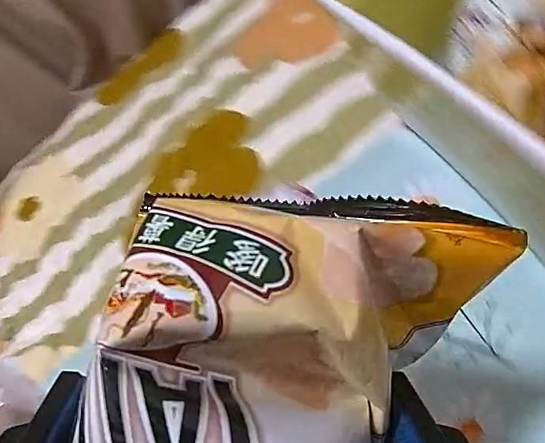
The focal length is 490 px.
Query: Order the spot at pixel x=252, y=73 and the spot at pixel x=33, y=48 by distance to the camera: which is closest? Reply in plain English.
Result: the spot at pixel x=252, y=73
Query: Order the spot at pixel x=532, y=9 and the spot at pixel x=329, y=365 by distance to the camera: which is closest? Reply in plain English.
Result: the spot at pixel x=329, y=365
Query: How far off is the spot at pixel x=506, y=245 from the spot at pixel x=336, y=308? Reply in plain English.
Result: Approximately 4.8 cm.
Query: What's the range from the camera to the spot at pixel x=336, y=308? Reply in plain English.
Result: Close to 8.8 cm.
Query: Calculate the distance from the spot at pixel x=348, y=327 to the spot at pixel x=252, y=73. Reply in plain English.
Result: It's about 83.6 cm.
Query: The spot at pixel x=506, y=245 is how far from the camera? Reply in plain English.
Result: Looks like 10.5 cm.
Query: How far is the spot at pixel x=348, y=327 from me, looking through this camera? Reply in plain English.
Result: 8.6 cm from the camera.
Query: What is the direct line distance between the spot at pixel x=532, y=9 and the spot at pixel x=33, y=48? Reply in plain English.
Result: Close to 134.6 cm.
